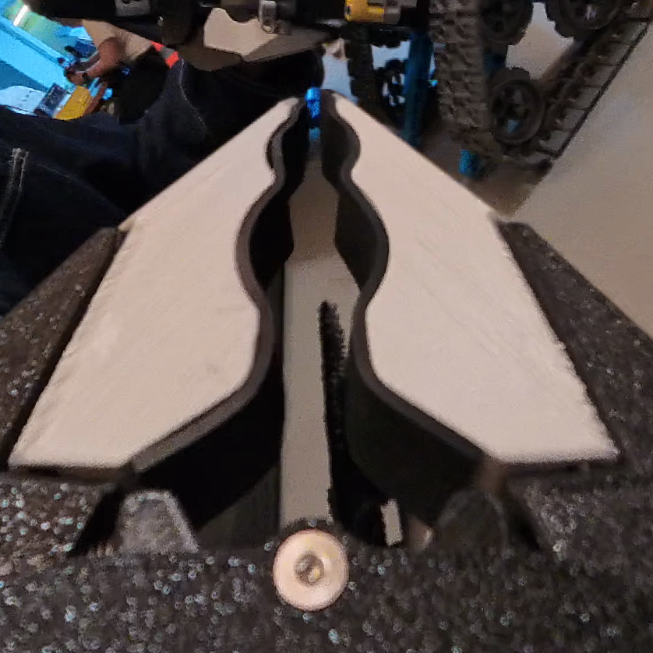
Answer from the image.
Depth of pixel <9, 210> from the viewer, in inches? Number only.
17.7
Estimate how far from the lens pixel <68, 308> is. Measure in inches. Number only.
3.2
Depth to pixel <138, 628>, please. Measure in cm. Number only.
5.5
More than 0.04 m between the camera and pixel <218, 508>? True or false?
True.
